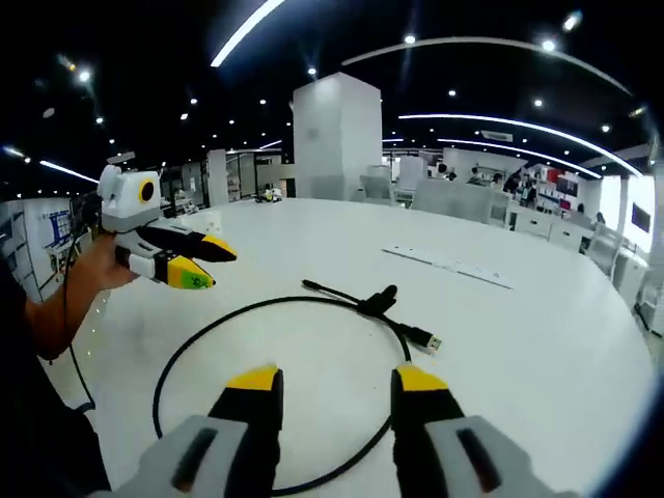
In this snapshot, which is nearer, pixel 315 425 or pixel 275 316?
pixel 315 425

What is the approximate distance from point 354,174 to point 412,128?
3.673 metres

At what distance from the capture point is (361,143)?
2764 mm

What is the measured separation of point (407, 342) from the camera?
21.4 cm

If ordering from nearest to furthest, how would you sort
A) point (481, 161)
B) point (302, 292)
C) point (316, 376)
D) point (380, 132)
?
point (316, 376)
point (302, 292)
point (380, 132)
point (481, 161)

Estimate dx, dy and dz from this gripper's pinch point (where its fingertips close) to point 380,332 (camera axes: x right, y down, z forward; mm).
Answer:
(40, 23, 105)

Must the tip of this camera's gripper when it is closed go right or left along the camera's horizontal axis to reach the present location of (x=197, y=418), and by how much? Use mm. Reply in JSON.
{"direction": "left", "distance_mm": 61}

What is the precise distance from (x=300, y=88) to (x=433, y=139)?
4040 mm

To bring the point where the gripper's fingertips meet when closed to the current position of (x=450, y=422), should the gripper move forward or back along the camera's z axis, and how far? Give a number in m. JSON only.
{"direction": "back", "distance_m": 0.077}

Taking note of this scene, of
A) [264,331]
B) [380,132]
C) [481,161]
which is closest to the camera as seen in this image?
[264,331]

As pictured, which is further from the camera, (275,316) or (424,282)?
(424,282)

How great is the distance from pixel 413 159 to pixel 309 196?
162.9cm

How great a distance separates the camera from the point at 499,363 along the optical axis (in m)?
0.162

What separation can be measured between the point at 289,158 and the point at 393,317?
3.701 m

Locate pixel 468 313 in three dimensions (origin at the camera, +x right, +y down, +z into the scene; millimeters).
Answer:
(180, 69, 247)

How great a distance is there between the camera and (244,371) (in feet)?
0.587

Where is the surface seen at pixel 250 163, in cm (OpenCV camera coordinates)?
(-264.2, -311.7, 596.3)

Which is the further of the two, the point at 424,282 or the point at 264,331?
the point at 424,282

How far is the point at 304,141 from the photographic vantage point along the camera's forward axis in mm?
2878

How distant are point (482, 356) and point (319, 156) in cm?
310.7

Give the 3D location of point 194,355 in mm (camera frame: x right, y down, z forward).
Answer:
(-155, 103, 189)

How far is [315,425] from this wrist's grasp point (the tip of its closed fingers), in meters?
0.074

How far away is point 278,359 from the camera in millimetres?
197

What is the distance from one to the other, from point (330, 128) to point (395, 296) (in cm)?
291.0

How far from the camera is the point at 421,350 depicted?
20.1 cm

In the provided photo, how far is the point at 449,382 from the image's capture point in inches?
6.19

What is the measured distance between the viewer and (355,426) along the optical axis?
12.9 centimetres
